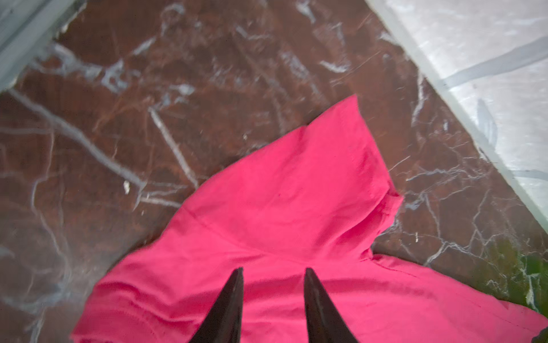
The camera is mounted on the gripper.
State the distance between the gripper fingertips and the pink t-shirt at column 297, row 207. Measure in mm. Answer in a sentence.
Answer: The gap between the jaw tips and the pink t-shirt is about 110 mm.
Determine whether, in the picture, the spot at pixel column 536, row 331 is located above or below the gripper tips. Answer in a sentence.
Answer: In the picture, the spot at pixel column 536, row 331 is below the gripper tips.
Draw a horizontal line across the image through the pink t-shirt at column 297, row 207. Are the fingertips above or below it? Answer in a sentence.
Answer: In the image, the fingertips are below the pink t-shirt at column 297, row 207.
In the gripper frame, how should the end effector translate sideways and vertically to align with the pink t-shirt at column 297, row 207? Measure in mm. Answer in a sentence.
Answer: The alignment correction needed for the pink t-shirt at column 297, row 207 in the gripper's own frame is 28 mm right and 34 mm down.
